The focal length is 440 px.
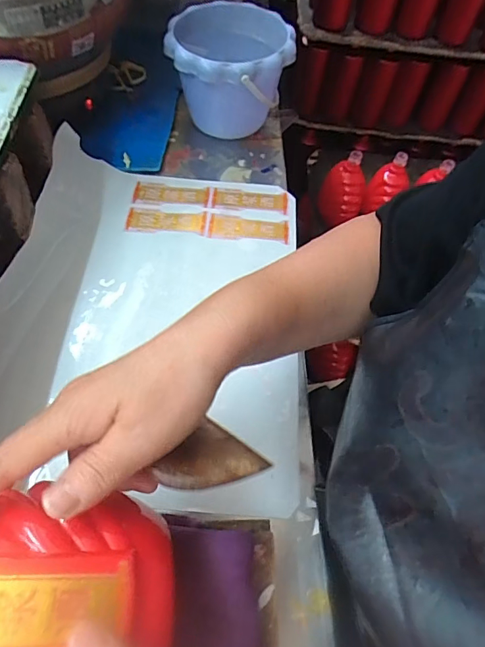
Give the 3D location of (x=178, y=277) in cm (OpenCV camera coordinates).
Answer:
(-6.8, -4.8, 47.0)

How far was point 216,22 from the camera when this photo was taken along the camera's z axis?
0.573 meters

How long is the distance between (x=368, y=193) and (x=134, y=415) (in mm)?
884

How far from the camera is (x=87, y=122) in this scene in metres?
0.563

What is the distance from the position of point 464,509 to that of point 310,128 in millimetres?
1197

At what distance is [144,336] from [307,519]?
22.2cm

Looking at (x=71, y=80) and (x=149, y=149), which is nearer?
(x=71, y=80)

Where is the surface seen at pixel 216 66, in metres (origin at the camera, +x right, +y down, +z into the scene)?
(-0.029, -0.276, 0.487)

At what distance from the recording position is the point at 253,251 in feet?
1.633

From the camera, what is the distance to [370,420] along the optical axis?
25.2 centimetres

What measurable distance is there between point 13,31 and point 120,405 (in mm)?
406

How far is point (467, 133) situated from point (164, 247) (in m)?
1.126

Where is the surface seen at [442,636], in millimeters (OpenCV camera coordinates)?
(88, 138, 193)

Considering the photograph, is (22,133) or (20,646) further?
(22,133)

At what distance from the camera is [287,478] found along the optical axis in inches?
14.36

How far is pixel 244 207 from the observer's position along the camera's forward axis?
1.751 ft

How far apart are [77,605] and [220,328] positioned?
0.474 ft

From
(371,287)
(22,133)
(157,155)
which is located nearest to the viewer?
(371,287)

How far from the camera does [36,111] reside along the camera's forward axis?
427 mm

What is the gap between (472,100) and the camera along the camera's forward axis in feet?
3.893

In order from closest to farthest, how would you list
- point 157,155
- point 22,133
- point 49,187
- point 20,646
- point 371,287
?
point 20,646, point 371,287, point 22,133, point 49,187, point 157,155

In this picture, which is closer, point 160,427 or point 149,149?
point 160,427

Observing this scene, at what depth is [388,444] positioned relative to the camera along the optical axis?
0.776 feet
